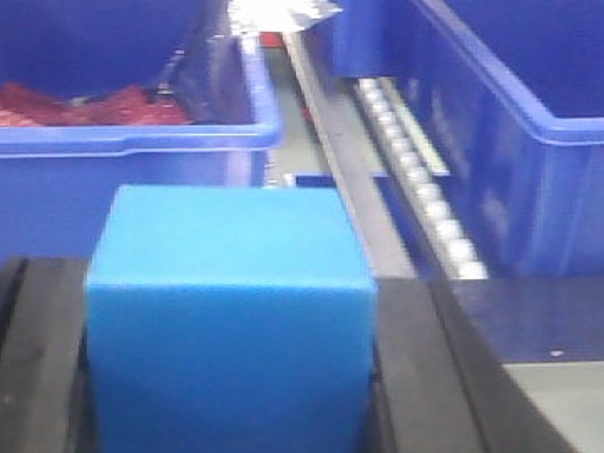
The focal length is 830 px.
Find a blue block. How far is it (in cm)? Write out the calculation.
Location: (228, 346)
Endpoints: (89, 357), (372, 357)
Size in pixels = 372 - 89 = 283 px
Actual size ≈ 3.3 cm
Depth = focal length * actual size / size in pixels = 830 * 3.3 / 283 = 9.7 cm
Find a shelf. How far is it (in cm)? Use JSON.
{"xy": [410, 171], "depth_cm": 90.6}
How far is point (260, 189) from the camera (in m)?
0.116
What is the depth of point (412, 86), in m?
0.983
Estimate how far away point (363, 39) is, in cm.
107.7
